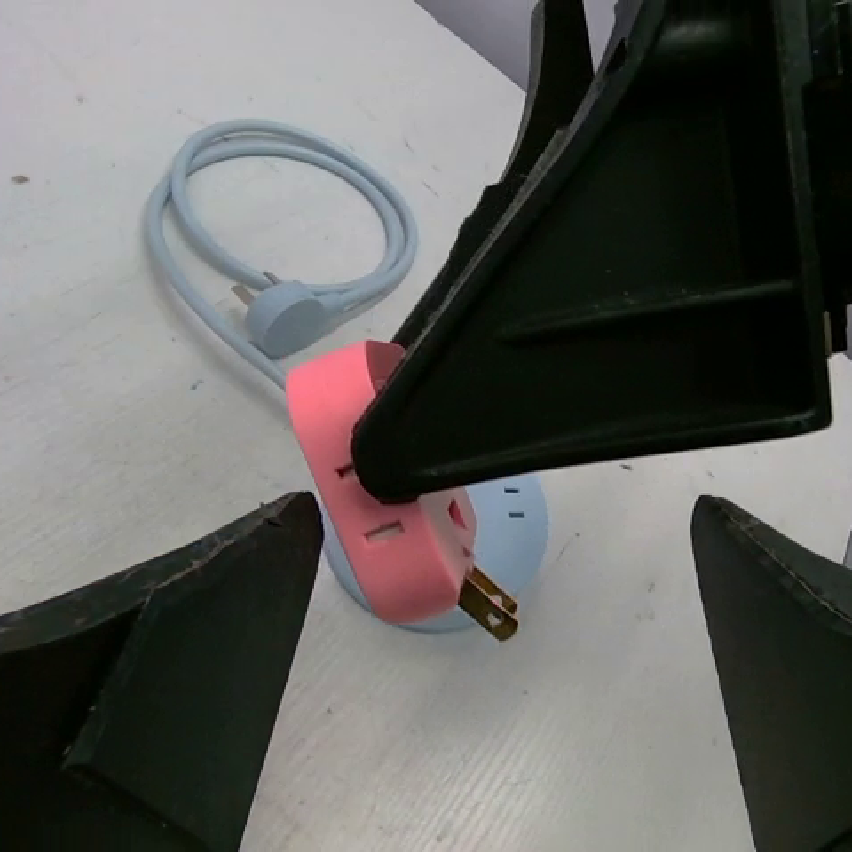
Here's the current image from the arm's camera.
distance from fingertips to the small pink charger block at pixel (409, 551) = 3 centimetres
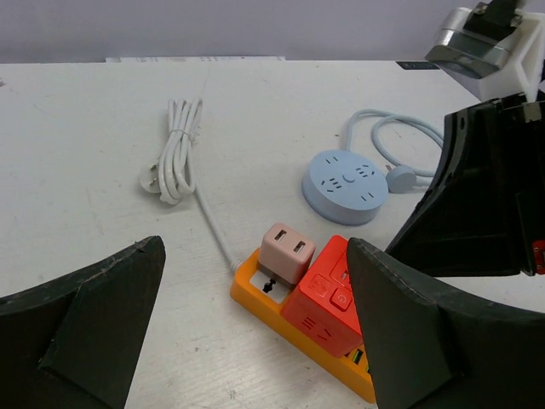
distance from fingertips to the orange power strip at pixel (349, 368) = 17 centimetres
